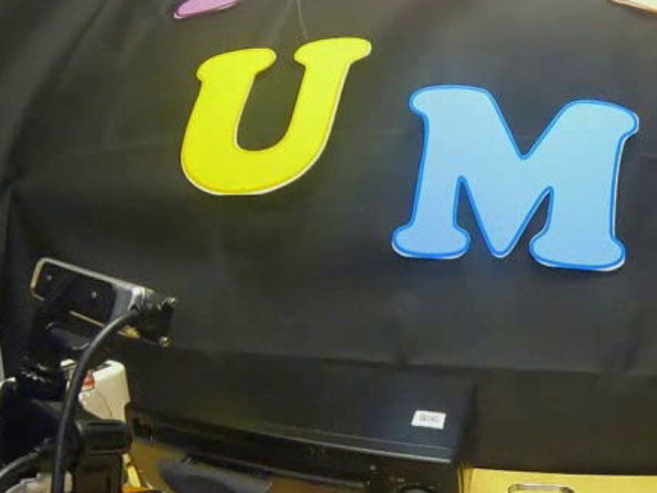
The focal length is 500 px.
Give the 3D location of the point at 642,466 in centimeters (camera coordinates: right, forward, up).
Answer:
(42.9, 52.1, -35.4)

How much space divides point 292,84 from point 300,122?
0.090 meters

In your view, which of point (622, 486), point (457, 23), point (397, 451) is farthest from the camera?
point (457, 23)

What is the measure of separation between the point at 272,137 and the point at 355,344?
39.7 cm

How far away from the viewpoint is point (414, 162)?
0.707 m

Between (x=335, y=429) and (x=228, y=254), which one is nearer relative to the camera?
(x=335, y=429)

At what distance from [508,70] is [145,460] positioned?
734mm

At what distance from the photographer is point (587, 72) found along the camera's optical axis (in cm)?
64.0

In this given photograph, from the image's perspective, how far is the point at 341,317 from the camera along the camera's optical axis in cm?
71.7

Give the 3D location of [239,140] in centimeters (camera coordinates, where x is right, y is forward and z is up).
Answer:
(-16.4, 81.9, 20.3)

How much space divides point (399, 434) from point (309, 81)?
0.651m

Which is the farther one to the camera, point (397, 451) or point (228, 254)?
point (228, 254)

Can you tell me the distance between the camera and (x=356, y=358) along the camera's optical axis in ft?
2.300

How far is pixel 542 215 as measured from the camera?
2.069ft

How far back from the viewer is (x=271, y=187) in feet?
2.557

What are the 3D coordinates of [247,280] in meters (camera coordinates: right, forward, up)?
(-0.132, 0.782, -0.055)

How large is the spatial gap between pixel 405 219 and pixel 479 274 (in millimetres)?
140

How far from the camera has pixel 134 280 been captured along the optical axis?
0.866 metres

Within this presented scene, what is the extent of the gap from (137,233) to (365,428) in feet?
2.171

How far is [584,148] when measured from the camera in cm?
62.2

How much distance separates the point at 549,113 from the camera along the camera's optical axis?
2.128 feet

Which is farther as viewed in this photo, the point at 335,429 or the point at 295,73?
the point at 295,73

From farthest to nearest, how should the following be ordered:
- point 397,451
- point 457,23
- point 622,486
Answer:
1. point 457,23
2. point 622,486
3. point 397,451
